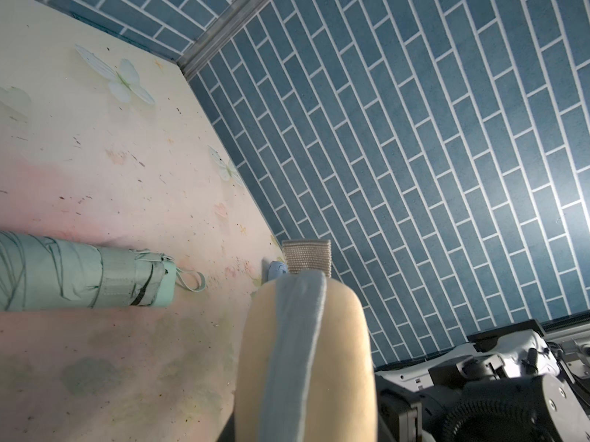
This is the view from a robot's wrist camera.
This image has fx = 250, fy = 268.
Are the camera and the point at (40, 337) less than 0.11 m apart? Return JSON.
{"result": false}

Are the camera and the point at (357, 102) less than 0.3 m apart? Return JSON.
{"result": false}

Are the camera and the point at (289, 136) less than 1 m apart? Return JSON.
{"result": true}

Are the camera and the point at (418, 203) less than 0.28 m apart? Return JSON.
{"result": false}

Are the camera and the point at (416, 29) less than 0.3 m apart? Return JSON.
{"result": false}

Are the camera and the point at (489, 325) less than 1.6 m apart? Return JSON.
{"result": true}

